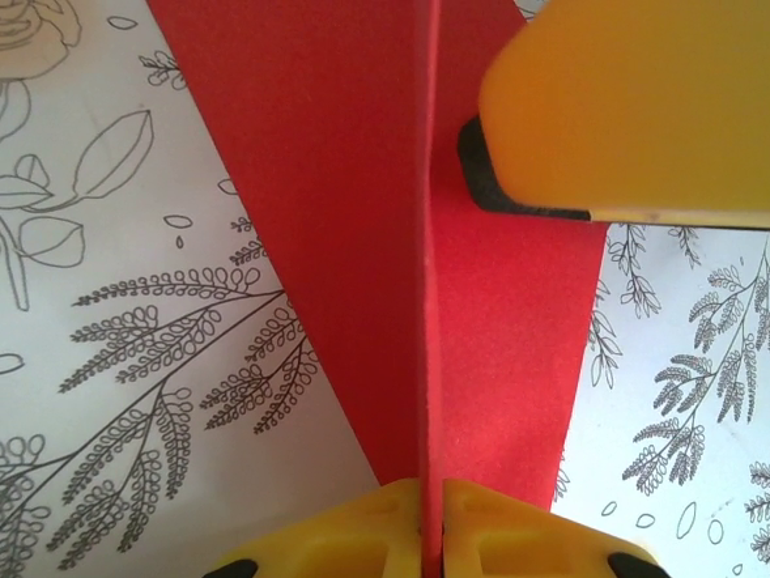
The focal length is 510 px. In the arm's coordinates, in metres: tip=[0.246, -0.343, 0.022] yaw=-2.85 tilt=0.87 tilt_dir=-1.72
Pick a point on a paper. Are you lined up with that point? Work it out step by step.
Paper: at (173, 421)
Going straight down, the gripper lands at: (417, 499)
Gap right in the picture ≈ -0.045 m
Gap up in the picture ≈ 0.013 m
Picture right, in the arm's axes = (cos(yaw), sin(yaw)) = (cos(-2.85), sin(-2.85)) = (-0.958, -0.287)
Picture up, in the arm's axes = (-sin(yaw), cos(yaw)) = (0.287, -0.958)
Move = gap right × picture right + gap up × picture up = -0.045 × (-0.958, -0.287) + 0.013 × (0.287, -0.958) = (0.047, 0.000) m
Goal = tip + move = (0.246, -0.343) + (0.047, 0.000) = (0.293, -0.343) m
Length of the move = √(0.047² + 0.000²) = 0.047 m
Lined up (within 0.02 m)? 0.047 ≥ 0.02, so no
